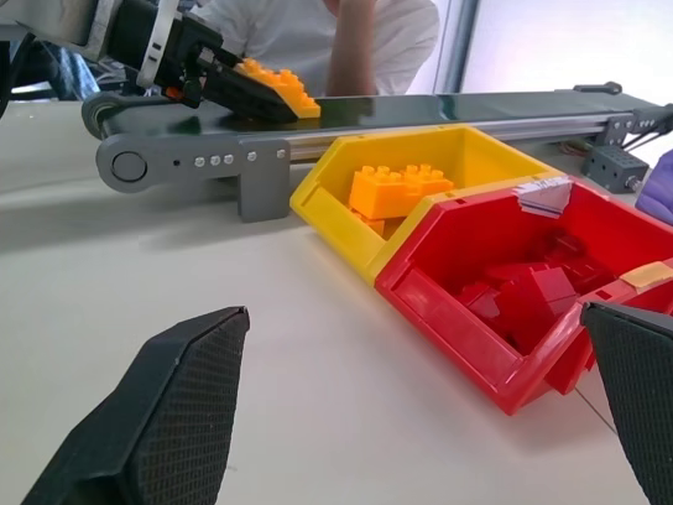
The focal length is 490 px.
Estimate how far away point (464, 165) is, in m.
0.45
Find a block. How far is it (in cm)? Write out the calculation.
Pixel: (283, 81)
Endpoints: (246, 58), (320, 113)
Size in the image = sqrt((320 - 246)^2 + (113 - 58)^2) = 92 px
Physical size: about 7.5 cm
Depth = focal length * physical size / size in the image = 490 * 7.5 / 92 = 39.9 cm
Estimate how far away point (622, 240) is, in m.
0.34
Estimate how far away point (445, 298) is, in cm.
28.0
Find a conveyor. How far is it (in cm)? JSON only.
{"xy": [157, 140], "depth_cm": 34.2}
